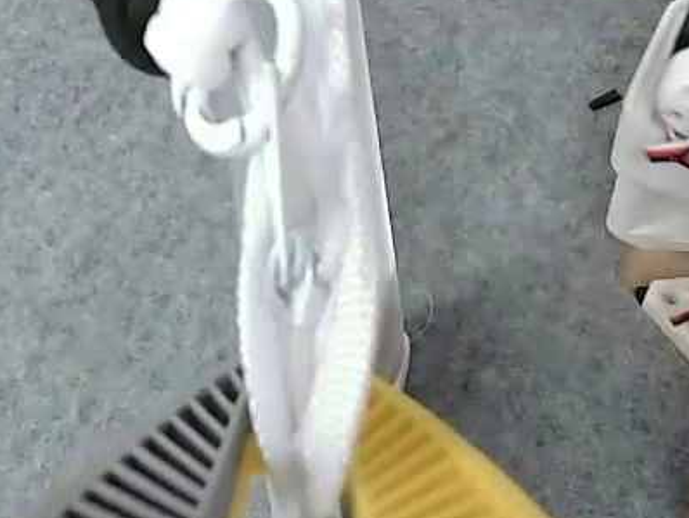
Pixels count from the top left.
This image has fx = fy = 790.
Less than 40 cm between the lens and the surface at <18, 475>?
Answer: Yes
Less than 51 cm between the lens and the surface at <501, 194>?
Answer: Yes
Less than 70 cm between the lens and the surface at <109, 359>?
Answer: Yes
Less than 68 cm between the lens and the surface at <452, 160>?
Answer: Yes
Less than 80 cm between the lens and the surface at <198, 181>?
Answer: Yes
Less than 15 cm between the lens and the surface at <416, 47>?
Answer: No
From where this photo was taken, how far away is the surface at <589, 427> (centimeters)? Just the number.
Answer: 28.6
